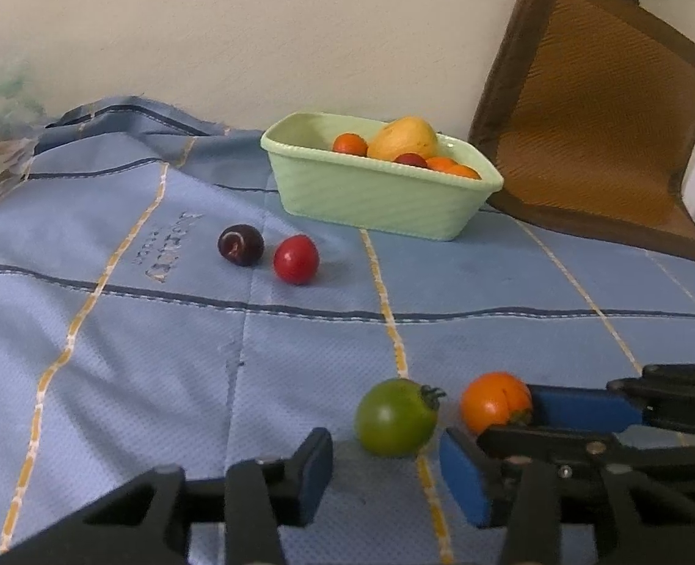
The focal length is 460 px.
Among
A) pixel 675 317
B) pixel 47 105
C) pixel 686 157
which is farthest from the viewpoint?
pixel 686 157

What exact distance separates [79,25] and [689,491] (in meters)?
0.545

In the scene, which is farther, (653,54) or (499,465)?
(653,54)

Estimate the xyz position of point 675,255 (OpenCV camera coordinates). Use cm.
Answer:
(39.5, -4.5, 44.8)

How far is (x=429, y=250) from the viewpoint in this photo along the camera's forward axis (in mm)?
313

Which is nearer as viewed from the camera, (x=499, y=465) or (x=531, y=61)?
(x=499, y=465)

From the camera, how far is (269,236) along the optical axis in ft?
0.960

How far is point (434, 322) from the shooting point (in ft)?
0.791

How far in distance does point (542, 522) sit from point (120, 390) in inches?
6.47

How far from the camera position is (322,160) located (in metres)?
0.287

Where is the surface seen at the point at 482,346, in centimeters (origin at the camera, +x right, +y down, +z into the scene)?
(7.1, 3.3, 23.1)

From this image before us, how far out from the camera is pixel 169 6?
0.359m

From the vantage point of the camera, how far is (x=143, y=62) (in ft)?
1.266

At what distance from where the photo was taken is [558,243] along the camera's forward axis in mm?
377

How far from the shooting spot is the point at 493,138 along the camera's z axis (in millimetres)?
484

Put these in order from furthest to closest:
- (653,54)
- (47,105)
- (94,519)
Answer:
(653,54) > (47,105) > (94,519)

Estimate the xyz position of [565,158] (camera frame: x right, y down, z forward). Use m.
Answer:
(0.262, -0.159, 0.501)

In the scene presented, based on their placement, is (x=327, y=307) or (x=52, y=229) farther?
(x=52, y=229)

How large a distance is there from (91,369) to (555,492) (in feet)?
0.600

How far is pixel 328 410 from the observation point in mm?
182

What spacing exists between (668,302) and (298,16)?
1.426 feet

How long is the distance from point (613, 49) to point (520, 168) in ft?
0.645

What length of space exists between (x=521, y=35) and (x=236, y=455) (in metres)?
0.468
